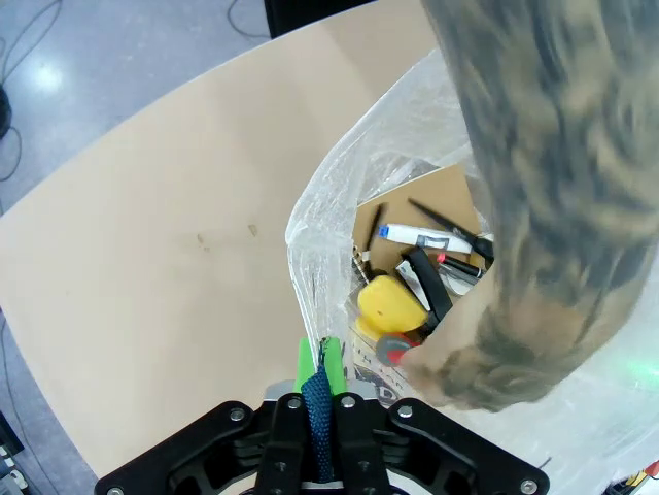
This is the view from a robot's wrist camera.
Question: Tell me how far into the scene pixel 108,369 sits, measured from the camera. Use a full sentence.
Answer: The camera is separated from pixel 108,369 by 38.4 centimeters.

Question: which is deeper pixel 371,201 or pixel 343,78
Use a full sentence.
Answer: Of pixel 371,201 and pixel 343,78, the one farther from the camera is pixel 343,78.

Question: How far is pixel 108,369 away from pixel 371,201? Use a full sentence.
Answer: The direct distance between pixel 108,369 and pixel 371,201 works out to 36.6 centimeters.

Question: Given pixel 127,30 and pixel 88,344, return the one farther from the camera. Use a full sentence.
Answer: Seen from the camera, of pixel 127,30 and pixel 88,344 the further one is pixel 127,30.

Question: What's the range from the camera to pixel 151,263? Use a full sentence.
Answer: Along the camera's viewing axis, pixel 151,263 is 38.6 centimeters out.

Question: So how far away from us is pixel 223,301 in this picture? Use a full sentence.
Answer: The camera is separated from pixel 223,301 by 39.3 centimeters.

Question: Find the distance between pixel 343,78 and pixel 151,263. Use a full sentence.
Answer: In the real scene, pixel 343,78 and pixel 151,263 are separated by 30.2 centimeters, point to point.

